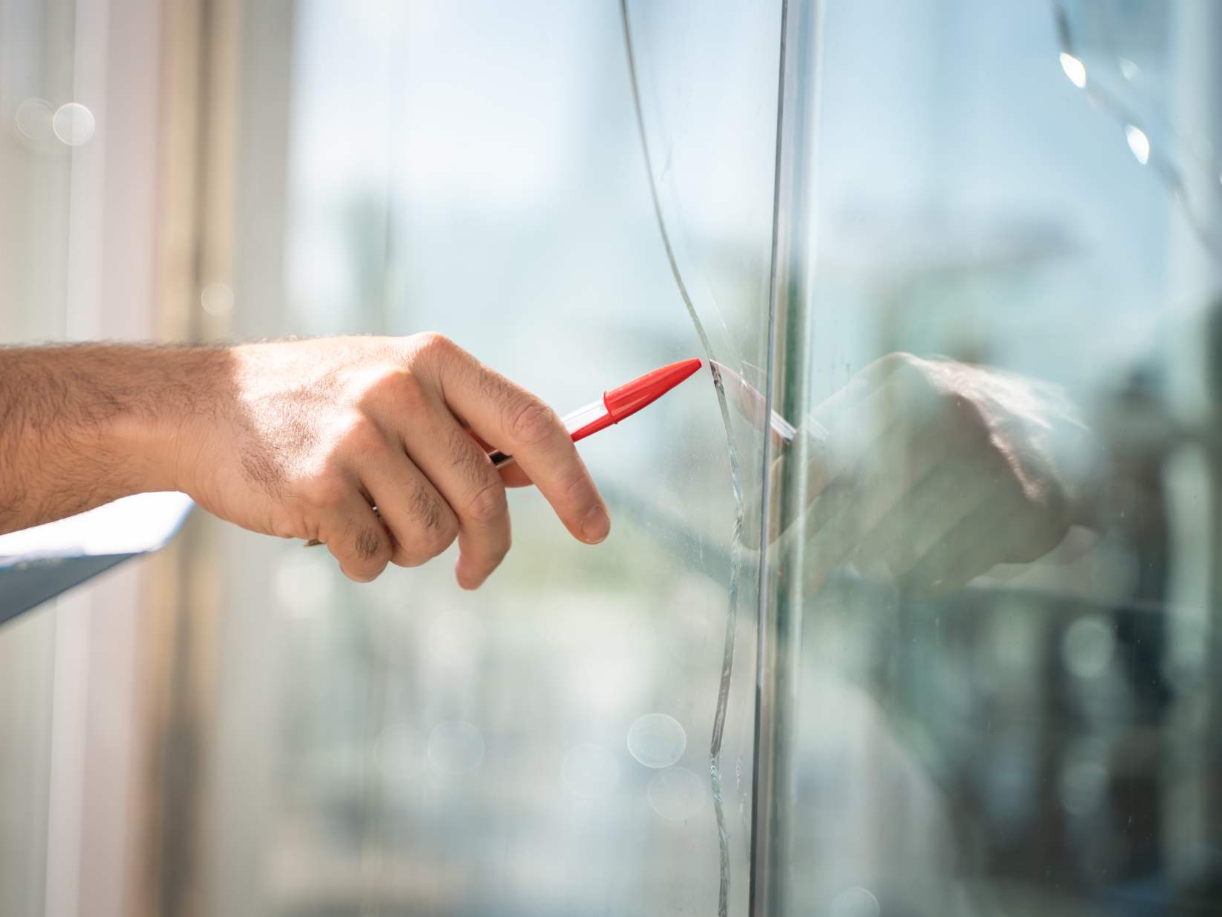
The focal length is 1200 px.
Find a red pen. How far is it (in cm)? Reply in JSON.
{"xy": [613, 404], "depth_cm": 39.5}
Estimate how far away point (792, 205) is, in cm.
40.5
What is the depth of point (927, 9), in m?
0.38
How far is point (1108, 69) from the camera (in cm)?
34.5
